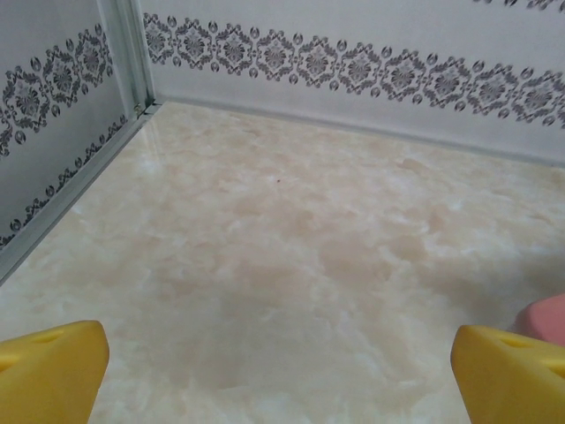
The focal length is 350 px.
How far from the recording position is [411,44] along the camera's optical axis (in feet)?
1.46

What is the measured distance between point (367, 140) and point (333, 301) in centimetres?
26.5

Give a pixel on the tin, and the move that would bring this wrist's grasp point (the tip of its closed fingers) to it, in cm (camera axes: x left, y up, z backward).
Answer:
(548, 315), offset (-16.7, -2.8, -11.8)

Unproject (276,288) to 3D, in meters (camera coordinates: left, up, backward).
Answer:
(0.000, -0.066, -0.311)

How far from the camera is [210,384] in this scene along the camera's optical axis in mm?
251

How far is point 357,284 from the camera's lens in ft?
1.05

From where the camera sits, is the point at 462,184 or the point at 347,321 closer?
the point at 347,321

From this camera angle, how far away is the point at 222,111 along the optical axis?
20.24 inches

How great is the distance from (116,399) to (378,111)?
474 millimetres

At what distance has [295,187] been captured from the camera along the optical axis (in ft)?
1.34

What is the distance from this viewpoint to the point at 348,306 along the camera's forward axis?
30.3cm

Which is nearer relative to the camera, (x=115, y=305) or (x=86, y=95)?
(x=115, y=305)

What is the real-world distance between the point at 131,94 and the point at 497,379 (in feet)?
1.93

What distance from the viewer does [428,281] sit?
0.33 m

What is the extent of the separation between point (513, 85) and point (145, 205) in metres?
0.49

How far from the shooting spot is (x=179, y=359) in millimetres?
262

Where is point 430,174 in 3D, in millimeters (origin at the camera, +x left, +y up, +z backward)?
(-196, 52, -442)

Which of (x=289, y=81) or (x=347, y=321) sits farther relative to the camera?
(x=289, y=81)
